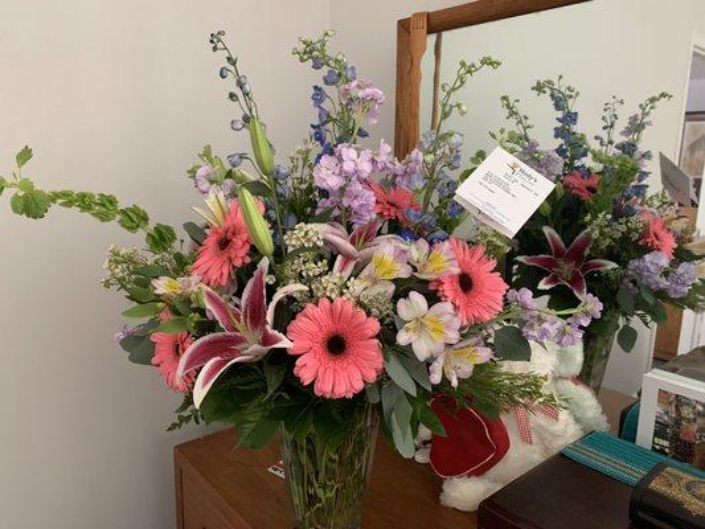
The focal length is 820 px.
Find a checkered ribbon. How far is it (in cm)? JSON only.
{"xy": [528, 425], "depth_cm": 114.8}
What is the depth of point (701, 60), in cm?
116.6
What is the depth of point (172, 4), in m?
1.42
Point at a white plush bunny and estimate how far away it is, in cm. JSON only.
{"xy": [537, 429], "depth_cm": 114.8}
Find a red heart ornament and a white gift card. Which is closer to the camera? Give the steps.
Red heart ornament: at (466, 441), depth ~ 115.3 cm
White gift card: at (503, 192), depth ~ 95.2 cm
Compare the depths: 95.2 < 115.3
Answer: white gift card
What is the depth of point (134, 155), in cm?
142.7
